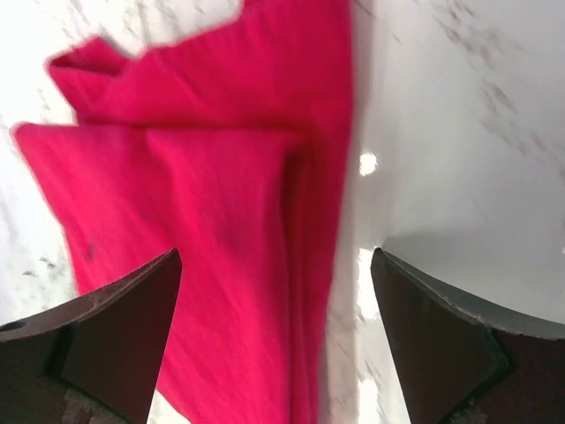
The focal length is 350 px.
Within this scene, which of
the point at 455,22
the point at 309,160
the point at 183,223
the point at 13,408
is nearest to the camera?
the point at 13,408

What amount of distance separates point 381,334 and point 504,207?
78 mm

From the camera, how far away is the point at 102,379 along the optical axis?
0.085 metres

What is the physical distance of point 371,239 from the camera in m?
0.152

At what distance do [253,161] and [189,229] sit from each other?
0.054 metres

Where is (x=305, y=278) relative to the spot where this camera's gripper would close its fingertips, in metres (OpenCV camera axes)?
(0.013, 0.009, 0.009)

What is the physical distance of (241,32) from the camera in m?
0.145

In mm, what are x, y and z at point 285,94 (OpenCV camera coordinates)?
(2, -50, 145)

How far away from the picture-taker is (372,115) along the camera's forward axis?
0.455 feet

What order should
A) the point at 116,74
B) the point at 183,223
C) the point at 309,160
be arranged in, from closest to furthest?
the point at 309,160 → the point at 183,223 → the point at 116,74

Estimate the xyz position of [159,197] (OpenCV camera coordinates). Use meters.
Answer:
(-0.063, -0.008, 0.178)

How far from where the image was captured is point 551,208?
0.113 m

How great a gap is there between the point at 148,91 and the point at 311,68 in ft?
0.296

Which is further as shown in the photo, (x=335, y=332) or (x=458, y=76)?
(x=335, y=332)

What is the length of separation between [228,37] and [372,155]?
8.1cm

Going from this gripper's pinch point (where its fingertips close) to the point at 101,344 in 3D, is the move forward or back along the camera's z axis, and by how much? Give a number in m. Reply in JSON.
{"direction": "back", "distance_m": 0.064}

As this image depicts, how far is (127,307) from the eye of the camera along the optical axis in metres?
0.098

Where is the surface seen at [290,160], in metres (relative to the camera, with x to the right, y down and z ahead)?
(0.004, -0.022, 0.144)

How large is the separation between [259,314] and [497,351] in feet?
0.336

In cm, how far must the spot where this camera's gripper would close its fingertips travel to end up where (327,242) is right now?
2.6

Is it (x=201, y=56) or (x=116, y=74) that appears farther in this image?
(x=116, y=74)

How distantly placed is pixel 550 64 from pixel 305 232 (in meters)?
0.102

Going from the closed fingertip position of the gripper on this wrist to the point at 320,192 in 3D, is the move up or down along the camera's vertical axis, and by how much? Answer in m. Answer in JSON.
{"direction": "up", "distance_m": 0.030}

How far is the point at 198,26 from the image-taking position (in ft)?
0.583

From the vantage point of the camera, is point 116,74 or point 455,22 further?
point 116,74

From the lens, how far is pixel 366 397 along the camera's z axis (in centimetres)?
17.5

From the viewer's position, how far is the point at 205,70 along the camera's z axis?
0.522 feet
